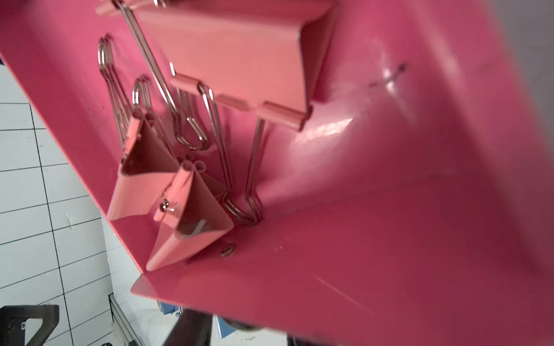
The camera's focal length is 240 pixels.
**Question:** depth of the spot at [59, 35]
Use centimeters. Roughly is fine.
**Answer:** About 12 centimeters.

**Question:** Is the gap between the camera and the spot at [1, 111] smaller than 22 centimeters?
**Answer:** No

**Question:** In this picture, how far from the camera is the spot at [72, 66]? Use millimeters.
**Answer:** Its depth is about 128 millimeters.

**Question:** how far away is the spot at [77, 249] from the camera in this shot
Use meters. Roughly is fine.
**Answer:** Roughly 0.52 meters.

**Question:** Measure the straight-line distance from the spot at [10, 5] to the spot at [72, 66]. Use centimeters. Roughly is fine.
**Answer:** Around 4 centimeters, point to point.

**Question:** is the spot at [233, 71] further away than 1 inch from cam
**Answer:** Yes

